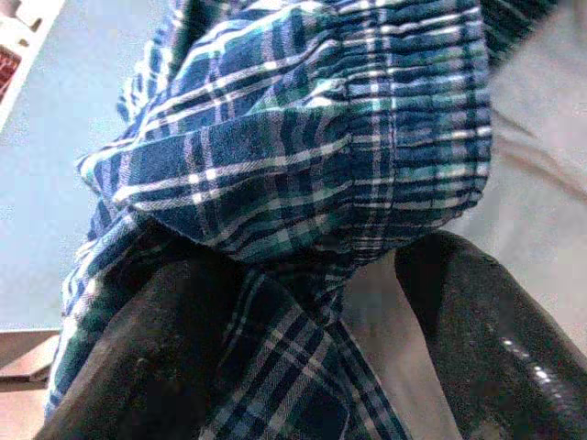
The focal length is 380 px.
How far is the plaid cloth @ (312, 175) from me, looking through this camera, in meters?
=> It's about 0.073 m away.
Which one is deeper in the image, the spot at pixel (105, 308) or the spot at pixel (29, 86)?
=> The spot at pixel (29, 86), I'd say.
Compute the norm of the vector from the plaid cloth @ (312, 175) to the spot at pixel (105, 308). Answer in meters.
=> Estimated: 0.050 m.
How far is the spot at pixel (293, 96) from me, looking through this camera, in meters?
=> The depth is 0.073 m.
